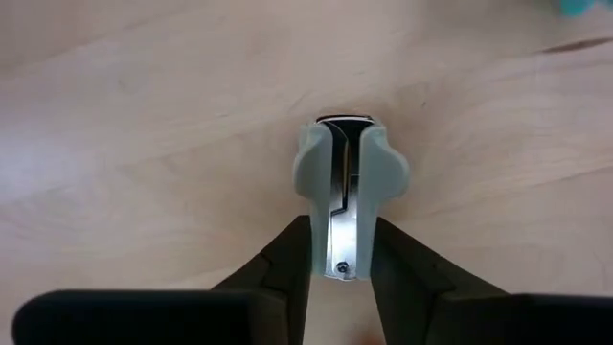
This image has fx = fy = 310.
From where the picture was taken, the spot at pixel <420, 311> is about 2.5 inches away.
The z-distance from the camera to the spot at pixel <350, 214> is 3.9 inches.
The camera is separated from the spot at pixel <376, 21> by 4.3 inches.
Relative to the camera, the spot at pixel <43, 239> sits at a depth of 4.8 inches.
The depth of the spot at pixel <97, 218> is 4.7 inches.
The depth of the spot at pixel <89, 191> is 4.7 inches.
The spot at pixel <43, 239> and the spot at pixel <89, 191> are 1.1 inches apart.
